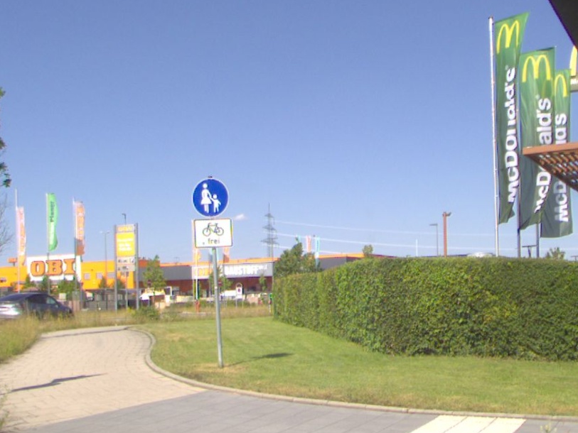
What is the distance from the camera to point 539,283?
34.7 ft

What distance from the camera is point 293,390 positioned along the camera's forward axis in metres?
8.64

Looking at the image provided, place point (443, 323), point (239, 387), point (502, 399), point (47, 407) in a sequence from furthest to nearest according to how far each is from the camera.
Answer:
1. point (443, 323)
2. point (239, 387)
3. point (47, 407)
4. point (502, 399)

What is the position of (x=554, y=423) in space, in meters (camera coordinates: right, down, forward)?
(2.55, 1.90, 6.43)

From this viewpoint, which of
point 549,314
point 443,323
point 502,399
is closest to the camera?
point 502,399

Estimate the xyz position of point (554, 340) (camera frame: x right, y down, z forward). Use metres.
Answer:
(4.09, 1.83, 10.49)

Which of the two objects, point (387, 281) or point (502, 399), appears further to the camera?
point (387, 281)

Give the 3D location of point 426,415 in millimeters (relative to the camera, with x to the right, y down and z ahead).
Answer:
(1454, 2010, 7118)

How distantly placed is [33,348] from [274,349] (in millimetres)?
6159

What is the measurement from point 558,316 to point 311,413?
4974 millimetres

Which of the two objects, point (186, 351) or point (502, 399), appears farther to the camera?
point (186, 351)

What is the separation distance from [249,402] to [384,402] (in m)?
1.67

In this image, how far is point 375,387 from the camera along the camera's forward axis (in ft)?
28.3

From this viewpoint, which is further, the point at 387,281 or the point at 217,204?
the point at 387,281

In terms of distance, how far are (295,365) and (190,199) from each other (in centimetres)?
306

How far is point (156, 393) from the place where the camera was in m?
9.09

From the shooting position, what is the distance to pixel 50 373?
11.4m

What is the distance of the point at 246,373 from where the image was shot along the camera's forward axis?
33.5ft

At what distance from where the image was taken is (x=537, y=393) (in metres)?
7.89

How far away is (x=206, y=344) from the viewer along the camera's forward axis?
1524 cm

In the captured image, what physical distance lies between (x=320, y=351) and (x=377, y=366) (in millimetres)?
2733

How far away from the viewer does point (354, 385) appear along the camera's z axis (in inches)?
350

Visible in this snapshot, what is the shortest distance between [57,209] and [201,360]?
48027 millimetres
